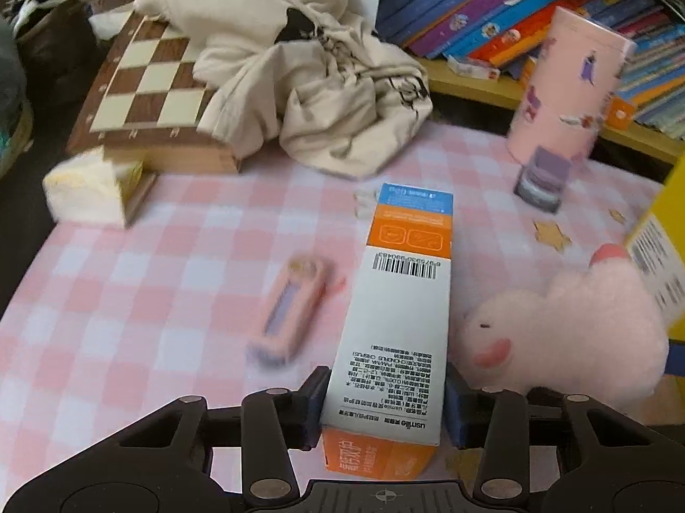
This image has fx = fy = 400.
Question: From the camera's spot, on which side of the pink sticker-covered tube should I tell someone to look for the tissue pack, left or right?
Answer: left

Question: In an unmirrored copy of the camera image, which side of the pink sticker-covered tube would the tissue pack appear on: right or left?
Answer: left

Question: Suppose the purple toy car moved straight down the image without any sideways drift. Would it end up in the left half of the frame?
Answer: no

